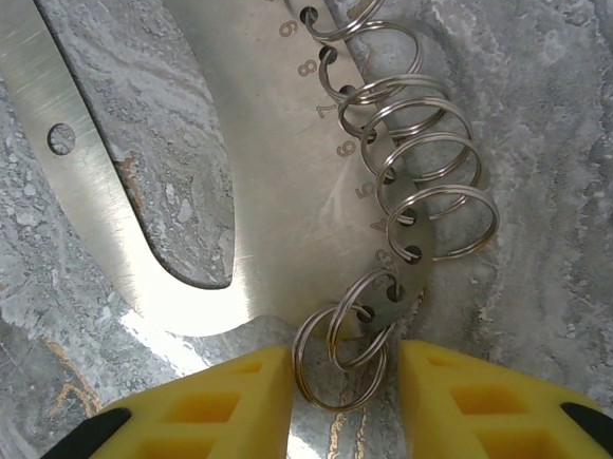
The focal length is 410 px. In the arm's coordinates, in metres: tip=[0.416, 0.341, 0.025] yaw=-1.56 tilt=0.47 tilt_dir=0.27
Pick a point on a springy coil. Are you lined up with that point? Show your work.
Springy coil: pixel (409, 137)
Going straight down, the gripper lands at: (345, 357)
Gap right in the picture ≈ 0.016 m
Gap up in the picture ≈ 0.051 m
Picture right, in the arm's axes = (cos(yaw), sin(yaw)) = (cos(-1.56), sin(-1.56)) = (0.011, -1.000)
Picture up, in the arm's axes = (-sin(yaw), cos(yaw)) = (1.000, 0.011)
Move = gap right × picture right + gap up × picture up = 0.016 × (0.011, -1.000) + 0.051 × (1.000, 0.011) = (0.051, -0.015) m
Goal = tip + move = (0.416, 0.341) + (0.051, -0.015) = (0.467, 0.326) m
Length of the move = √(0.051² + (-0.015)²) = 0.053 m
Lined up (within 0.02 m)? 0.053 ≥ 0.02, so no
